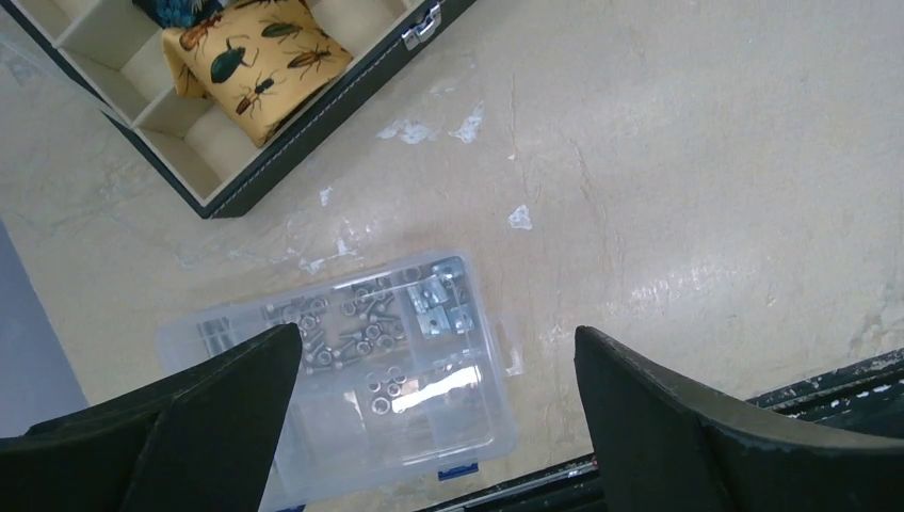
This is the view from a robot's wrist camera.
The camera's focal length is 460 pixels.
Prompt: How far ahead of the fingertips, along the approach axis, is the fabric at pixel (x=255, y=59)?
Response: About 147 mm.

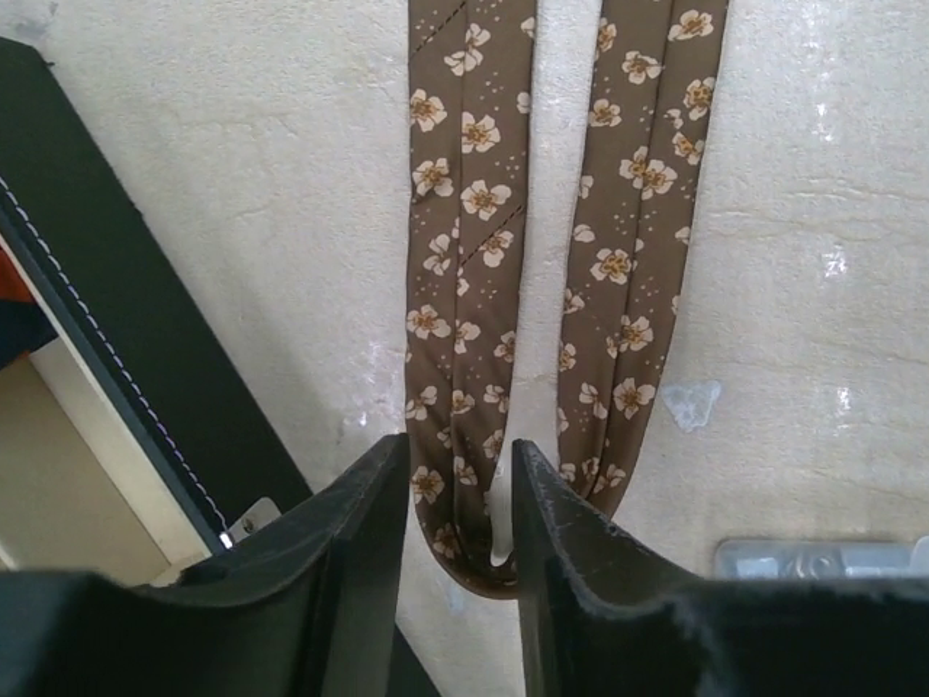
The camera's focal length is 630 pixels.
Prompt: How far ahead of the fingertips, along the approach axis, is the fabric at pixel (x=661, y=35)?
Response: About 96 mm.

